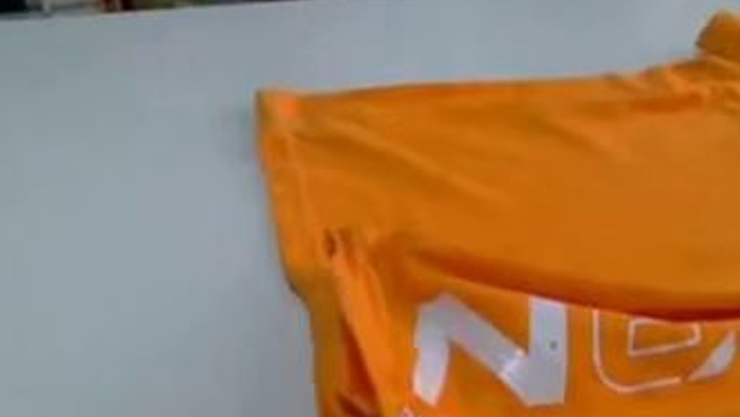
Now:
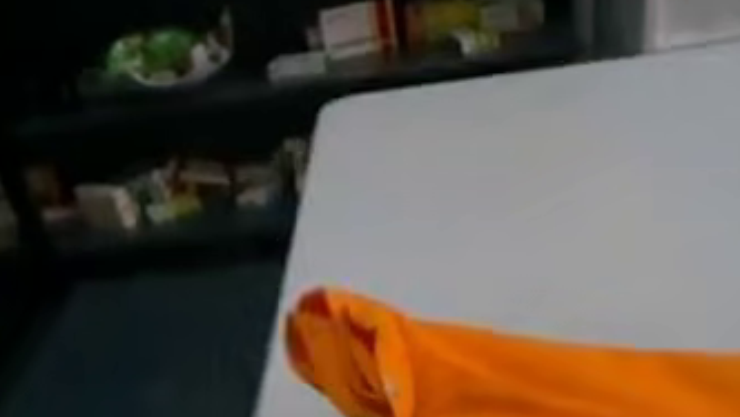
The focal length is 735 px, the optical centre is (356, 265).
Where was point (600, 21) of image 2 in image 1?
hidden
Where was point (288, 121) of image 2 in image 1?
hidden
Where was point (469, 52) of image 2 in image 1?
hidden
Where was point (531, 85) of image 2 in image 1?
[119, 23]
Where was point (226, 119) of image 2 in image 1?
out of view
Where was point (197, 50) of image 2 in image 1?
out of view
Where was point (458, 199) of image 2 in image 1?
out of view
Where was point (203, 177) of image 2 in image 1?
out of view
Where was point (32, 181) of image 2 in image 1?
out of view
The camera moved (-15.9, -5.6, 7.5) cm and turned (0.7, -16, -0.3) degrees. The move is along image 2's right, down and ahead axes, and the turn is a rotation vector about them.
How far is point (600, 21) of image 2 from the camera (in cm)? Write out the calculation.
In image 1: hidden, so can't triangulate
Depth ≈ 168.7 cm
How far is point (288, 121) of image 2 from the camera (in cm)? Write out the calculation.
In image 1: hidden, so can't triangulate
Depth ≈ 198.7 cm
